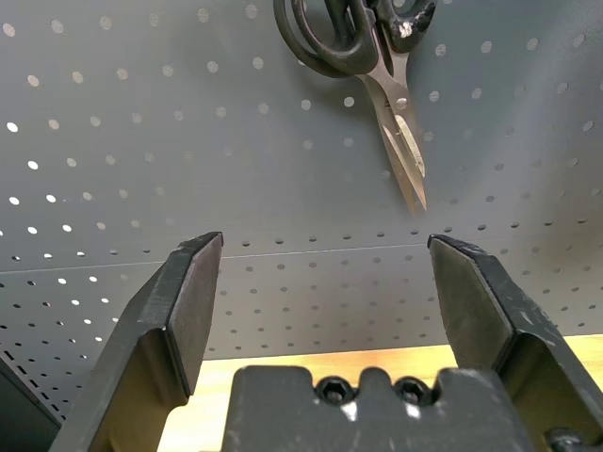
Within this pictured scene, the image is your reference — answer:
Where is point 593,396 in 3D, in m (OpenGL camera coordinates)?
(0.051, -0.030, -0.064)

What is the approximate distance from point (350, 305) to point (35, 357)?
0.284 metres

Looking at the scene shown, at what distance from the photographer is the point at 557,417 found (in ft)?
0.227

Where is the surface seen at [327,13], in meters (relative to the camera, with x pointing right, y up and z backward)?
(0.012, 0.098, -0.168)

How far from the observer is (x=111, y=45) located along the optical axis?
184 millimetres

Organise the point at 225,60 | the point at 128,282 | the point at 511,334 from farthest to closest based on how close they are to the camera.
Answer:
the point at 128,282 → the point at 225,60 → the point at 511,334

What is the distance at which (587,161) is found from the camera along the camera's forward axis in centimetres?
23.0

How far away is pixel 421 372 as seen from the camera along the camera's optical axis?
320 mm

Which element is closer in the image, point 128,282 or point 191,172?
point 191,172

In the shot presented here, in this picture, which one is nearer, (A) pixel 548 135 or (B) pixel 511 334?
(B) pixel 511 334

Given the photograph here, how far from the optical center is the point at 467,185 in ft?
0.774

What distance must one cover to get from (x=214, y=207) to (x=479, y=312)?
0.605 ft

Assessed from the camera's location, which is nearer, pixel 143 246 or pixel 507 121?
pixel 507 121

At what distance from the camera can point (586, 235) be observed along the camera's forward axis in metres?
0.265

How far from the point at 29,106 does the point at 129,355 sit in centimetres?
19.5

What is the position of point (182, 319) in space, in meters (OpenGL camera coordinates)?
(-0.028, -0.022, -0.087)

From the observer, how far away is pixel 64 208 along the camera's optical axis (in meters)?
0.239

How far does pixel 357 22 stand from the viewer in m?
0.150

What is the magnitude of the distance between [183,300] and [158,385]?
0.063 feet

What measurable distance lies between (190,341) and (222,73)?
0.490 feet

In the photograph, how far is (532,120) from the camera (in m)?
0.212

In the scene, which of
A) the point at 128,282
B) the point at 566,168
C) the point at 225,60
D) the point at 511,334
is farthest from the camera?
the point at 128,282

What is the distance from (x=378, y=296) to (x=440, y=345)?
0.093m
